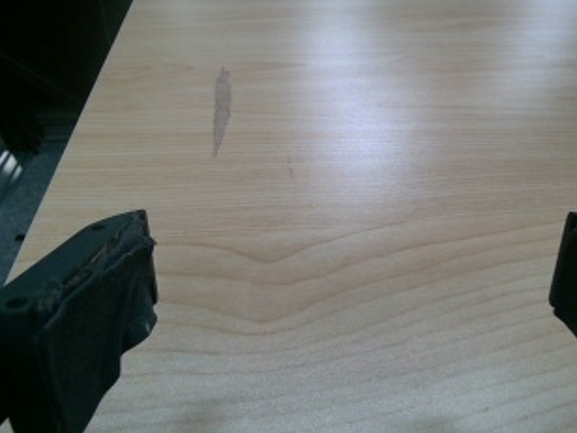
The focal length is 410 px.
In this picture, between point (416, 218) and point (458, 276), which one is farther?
point (416, 218)

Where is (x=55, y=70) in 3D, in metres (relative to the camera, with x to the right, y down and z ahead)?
(-0.696, -0.438, 1.253)

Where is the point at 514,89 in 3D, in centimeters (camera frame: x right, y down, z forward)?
(14.4, -8.1, 25.1)

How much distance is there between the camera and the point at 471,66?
0.888 ft

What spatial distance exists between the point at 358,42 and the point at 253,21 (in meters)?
0.086

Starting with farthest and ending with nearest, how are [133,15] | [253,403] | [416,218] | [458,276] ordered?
[133,15], [416,218], [458,276], [253,403]

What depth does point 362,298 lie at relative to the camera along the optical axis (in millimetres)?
141

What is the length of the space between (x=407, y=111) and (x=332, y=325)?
0.475 feet

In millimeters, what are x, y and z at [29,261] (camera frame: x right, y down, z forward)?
(-93, 16, 150)

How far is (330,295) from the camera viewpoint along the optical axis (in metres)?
0.143

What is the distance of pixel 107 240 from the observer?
0.076 m

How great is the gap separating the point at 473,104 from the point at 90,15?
1213mm

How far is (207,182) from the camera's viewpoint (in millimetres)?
185

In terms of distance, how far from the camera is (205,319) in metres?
0.136

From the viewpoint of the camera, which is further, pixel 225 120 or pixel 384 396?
pixel 225 120

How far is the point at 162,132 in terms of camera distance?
213 millimetres

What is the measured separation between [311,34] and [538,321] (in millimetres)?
252

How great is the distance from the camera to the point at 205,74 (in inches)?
10.17

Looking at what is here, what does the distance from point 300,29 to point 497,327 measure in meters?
0.262

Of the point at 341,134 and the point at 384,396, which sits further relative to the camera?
the point at 341,134

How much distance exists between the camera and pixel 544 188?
183 millimetres

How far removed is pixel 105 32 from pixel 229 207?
1225 mm

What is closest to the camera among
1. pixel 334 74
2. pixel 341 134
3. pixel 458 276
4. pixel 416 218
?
pixel 458 276
